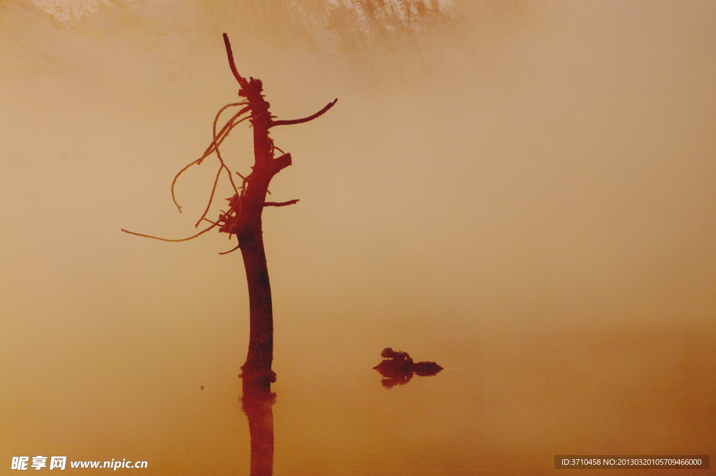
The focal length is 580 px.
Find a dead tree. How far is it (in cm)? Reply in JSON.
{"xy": [250, 213], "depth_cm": 386.3}
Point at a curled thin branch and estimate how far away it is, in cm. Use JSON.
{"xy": [176, 240], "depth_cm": 356.7}
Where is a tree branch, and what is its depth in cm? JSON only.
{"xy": [304, 119], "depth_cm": 382.0}
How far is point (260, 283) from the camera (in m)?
3.933
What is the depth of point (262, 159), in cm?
383.0
